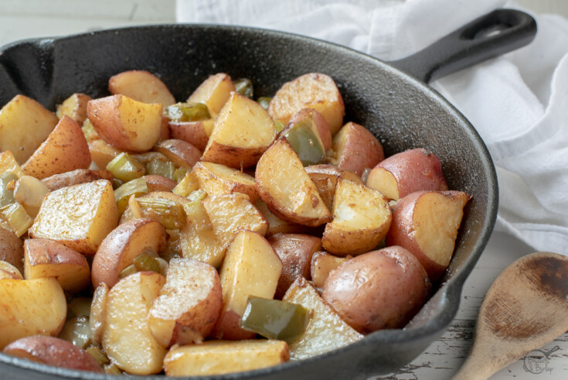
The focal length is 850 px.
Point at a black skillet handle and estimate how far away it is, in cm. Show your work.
Pixel: (471, 45)
Opposite edges: (404, 71), (534, 20)
Size in the image = sqrt((534 - 404)^2 + (71 - 20)^2) = 140 px
Physical size: about 8.4 cm
Depth = focal length * physical size / size in the image = 850 * 8.4 / 140 = 51.0 cm
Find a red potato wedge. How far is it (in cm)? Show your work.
Pixel: (224, 357)
Opposite edges: (164, 364), (287, 350)
Size in the image = sqrt((287 - 164)^2 + (364 - 350)^2) = 124 px
Physical size: about 4.9 cm
Depth = focal length * physical size / size in the image = 850 * 4.9 / 124 = 33.6 cm
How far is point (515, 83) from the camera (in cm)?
52.4
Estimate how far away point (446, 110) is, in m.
0.453
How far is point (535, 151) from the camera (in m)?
0.489
